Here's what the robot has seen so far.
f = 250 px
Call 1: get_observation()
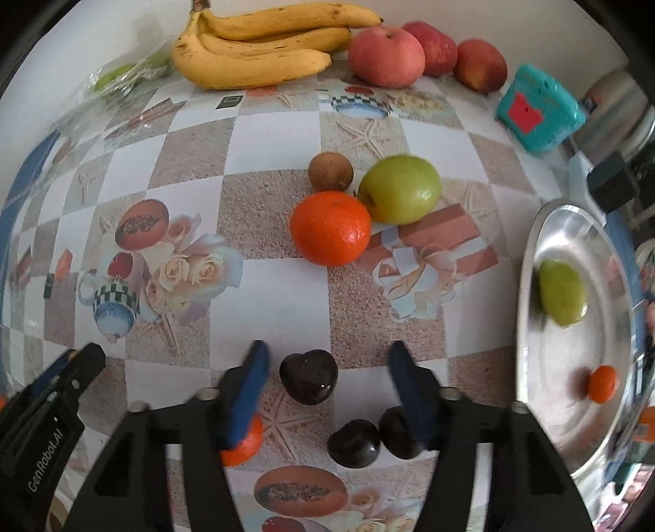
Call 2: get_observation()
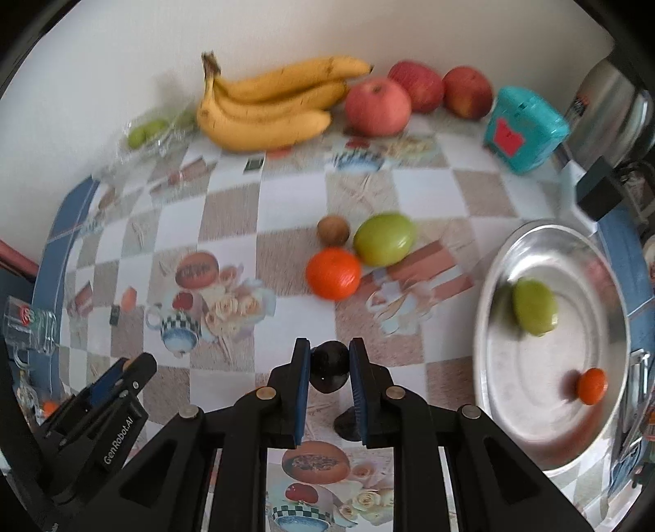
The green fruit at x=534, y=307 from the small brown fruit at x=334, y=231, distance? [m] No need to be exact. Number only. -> 0.17
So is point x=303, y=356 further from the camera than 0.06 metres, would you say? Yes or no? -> Yes
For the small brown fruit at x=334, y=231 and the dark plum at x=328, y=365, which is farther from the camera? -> small brown fruit
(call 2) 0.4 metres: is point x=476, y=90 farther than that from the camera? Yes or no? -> No
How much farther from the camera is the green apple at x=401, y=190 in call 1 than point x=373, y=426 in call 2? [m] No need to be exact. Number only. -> 0.05
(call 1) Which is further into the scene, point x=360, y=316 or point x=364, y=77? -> point x=364, y=77
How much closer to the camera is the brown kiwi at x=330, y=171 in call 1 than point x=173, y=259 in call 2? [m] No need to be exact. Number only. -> 0.10
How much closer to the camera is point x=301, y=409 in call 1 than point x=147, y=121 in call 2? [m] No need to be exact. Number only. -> 0.16
